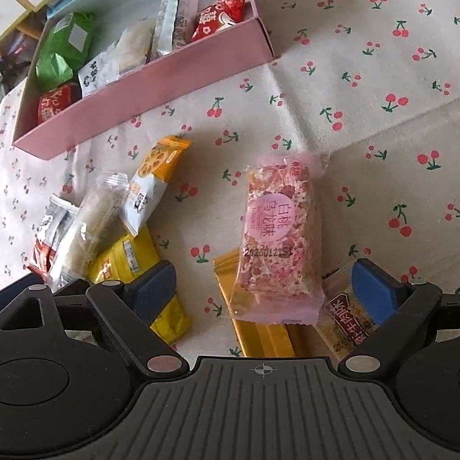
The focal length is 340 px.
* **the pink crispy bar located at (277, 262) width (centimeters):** 3.6
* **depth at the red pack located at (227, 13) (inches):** 9.6
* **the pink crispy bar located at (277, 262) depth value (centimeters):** 16.0
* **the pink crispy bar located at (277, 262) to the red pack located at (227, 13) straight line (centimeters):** 19.7
